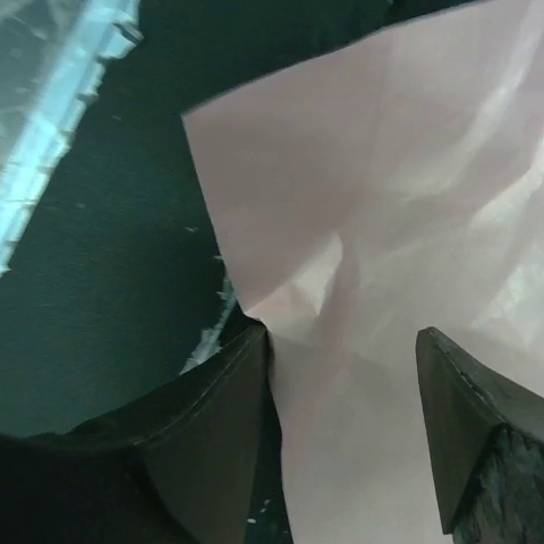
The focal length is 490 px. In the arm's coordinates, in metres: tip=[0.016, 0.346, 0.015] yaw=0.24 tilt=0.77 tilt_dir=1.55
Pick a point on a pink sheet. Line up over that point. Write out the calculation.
Pink sheet: at (519, 178)
Going straight down, the gripper lands at: (336, 330)
Error right in the image ≈ 0.064 m
Error up in the image ≈ 0.049 m
Image right, in the arm's axes = (cos(yaw), sin(yaw)) = (cos(0.24), sin(0.24)) = (0.971, 0.238)
Image up, in the arm's axes = (-sin(yaw), cos(yaw)) = (-0.238, 0.971)
Move = error right × image right + error up × image up = 0.064 × (0.971, 0.238) + 0.049 × (-0.238, 0.971) = (0.050, 0.063) m
Target = tip + move = (0.016, 0.346) + (0.050, 0.063) = (0.066, 0.409) m
Distance to move = √(0.050² + 0.063²) = 0.080 m
Lined up already (within 0.02 m)? 0.080 ≥ 0.02, so no
